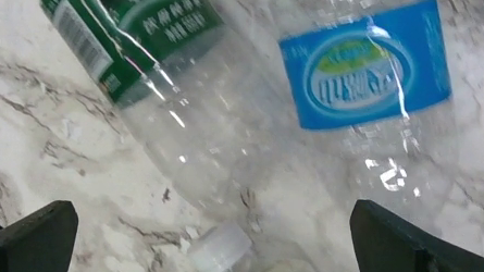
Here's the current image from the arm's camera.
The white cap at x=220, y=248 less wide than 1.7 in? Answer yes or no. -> Yes.
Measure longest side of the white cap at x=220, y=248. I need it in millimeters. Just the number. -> 29
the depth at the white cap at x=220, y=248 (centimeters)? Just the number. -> 23
